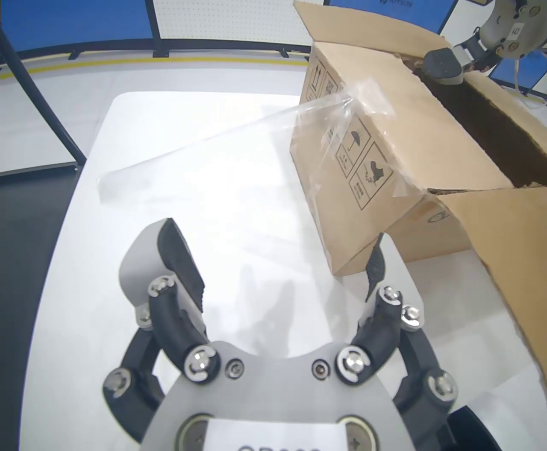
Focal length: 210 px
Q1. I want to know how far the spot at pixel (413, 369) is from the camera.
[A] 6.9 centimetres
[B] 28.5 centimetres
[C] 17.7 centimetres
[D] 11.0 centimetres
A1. [A] 6.9 centimetres

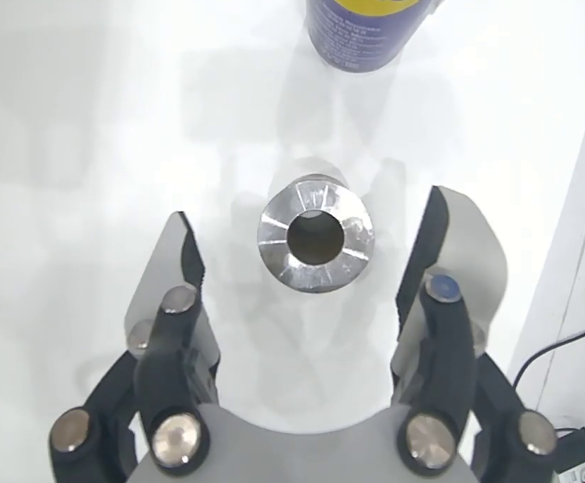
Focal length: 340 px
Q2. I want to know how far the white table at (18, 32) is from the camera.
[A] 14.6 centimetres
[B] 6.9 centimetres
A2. [A] 14.6 centimetres

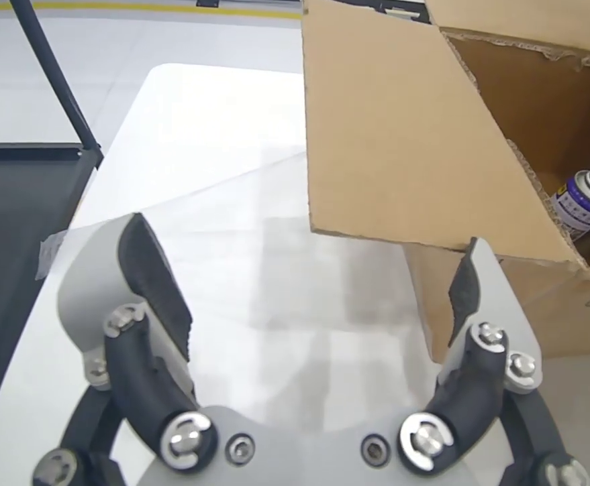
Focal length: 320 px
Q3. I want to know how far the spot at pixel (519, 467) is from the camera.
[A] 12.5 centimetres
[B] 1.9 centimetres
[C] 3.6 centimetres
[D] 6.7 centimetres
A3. [D] 6.7 centimetres

